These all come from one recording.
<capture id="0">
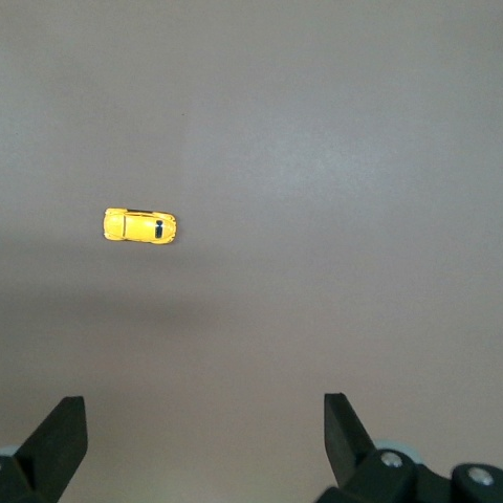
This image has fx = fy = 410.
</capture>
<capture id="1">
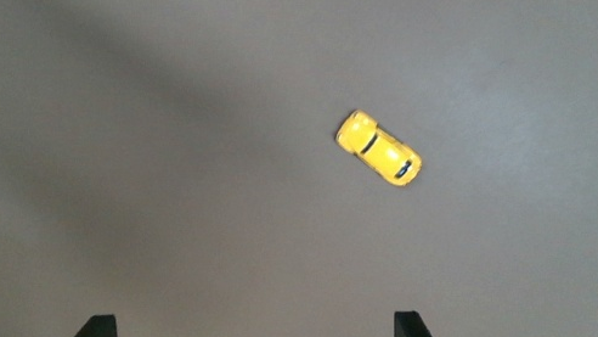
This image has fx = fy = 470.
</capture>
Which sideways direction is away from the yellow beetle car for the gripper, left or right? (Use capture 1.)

left

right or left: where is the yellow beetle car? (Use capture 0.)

left

